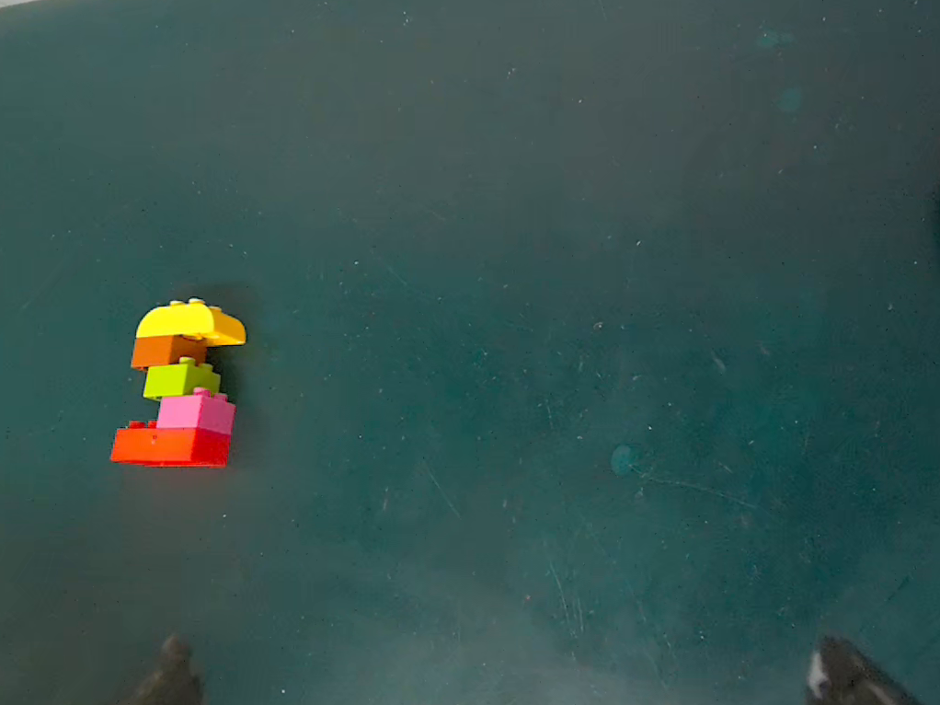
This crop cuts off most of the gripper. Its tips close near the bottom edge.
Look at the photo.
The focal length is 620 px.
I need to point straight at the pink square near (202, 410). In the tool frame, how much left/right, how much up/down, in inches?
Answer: It's 7.2 inches to the left and 5.2 inches down.
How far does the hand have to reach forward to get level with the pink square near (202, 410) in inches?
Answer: About 10.6 inches.
